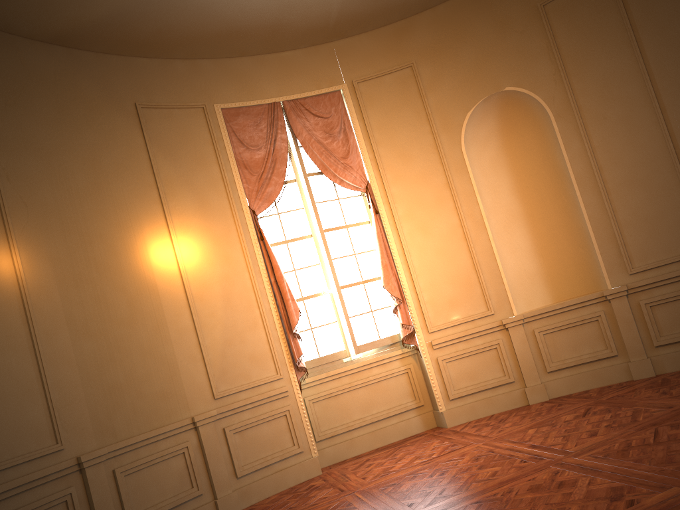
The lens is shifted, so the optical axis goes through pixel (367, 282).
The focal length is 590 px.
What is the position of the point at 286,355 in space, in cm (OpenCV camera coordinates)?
(-78, 71, 567)

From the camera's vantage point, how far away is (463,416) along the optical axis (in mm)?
5962

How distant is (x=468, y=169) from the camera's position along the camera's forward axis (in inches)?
242

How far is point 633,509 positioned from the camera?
108 inches

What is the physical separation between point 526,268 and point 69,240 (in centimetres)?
441

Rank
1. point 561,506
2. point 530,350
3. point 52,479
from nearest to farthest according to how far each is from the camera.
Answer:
point 561,506
point 52,479
point 530,350

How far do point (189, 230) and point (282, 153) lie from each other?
1.30m

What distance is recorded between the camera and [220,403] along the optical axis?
5.21m

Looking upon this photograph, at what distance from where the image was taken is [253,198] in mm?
5857

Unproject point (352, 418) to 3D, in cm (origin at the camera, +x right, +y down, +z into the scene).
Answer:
(-15, 139, 601)

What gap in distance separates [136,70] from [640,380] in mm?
5552

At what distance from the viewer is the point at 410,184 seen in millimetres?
6214

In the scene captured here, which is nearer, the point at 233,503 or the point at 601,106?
the point at 233,503

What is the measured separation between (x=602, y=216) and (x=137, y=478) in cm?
472

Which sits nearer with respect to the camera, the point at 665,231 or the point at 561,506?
the point at 561,506

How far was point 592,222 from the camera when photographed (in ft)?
18.8

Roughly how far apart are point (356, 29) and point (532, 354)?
3.87 metres

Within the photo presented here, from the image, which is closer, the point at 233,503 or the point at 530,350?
the point at 233,503

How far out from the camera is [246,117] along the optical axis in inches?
235

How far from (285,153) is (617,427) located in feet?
13.1

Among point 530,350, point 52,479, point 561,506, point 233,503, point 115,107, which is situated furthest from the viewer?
point 530,350

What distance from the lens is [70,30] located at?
16.2 feet

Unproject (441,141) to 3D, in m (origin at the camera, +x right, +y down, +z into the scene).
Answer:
(0.79, -1.49, 6.21)
